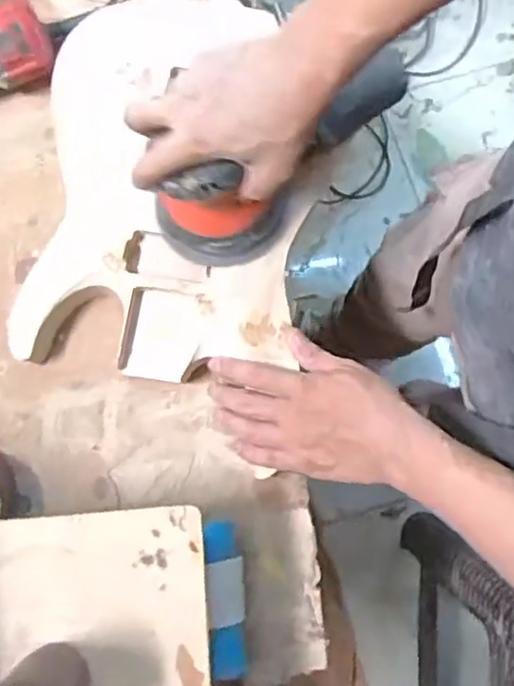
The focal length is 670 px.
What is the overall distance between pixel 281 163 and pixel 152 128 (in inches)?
3.83

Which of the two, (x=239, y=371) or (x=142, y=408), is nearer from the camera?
(x=239, y=371)

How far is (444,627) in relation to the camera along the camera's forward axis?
132.9cm

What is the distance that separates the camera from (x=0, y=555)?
481 mm

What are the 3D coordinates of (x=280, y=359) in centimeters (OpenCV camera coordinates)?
(2.1, 1.3, 59.0)

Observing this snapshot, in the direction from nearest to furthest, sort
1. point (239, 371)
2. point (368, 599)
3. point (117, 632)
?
1. point (117, 632)
2. point (239, 371)
3. point (368, 599)

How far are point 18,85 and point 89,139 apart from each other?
3.73 inches

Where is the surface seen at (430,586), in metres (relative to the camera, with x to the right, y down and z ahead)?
(0.289, 0.398, 1.175)

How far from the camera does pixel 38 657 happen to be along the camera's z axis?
443mm

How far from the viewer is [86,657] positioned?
0.473 meters

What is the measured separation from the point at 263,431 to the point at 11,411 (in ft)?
0.779

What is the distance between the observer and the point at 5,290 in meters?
0.650

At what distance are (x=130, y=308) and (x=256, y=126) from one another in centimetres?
23.5

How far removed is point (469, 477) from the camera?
458 millimetres

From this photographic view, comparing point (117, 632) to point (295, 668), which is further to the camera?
point (295, 668)

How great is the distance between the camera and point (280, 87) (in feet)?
1.337

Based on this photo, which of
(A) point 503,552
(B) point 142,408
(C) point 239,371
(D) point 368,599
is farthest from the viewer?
(D) point 368,599

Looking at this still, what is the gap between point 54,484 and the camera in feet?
2.049

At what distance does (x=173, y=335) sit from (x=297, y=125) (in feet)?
0.809

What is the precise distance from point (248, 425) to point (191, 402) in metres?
0.084

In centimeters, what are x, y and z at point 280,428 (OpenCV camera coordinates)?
(2.0, 6.8, 56.6)

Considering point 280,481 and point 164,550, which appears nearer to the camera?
point 164,550

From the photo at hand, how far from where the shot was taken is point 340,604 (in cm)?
131.1
